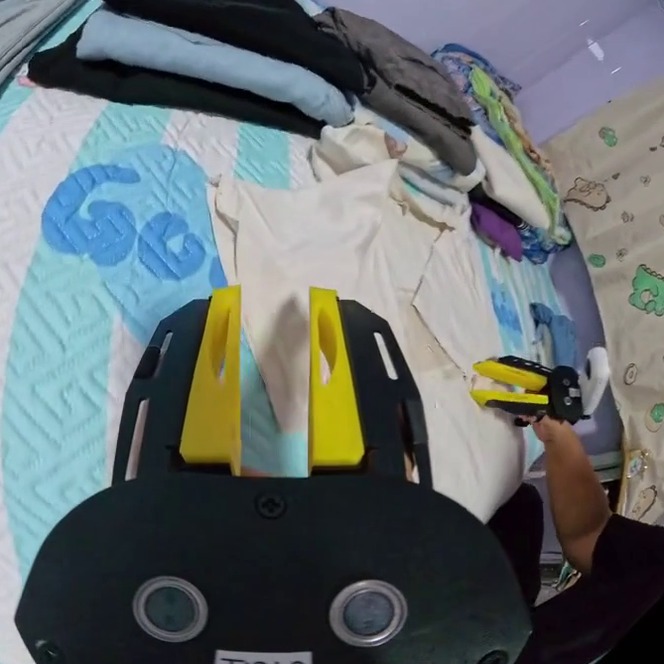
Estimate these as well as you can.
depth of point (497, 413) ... 45.0cm
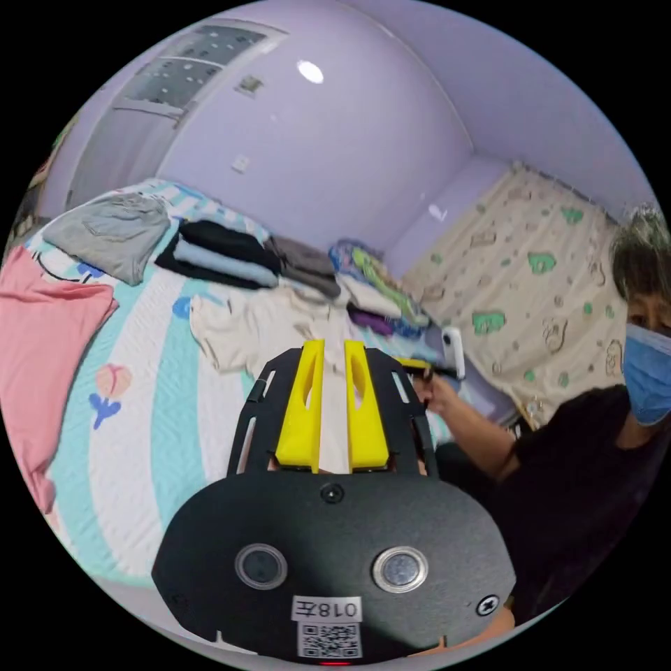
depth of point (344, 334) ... 76.3cm
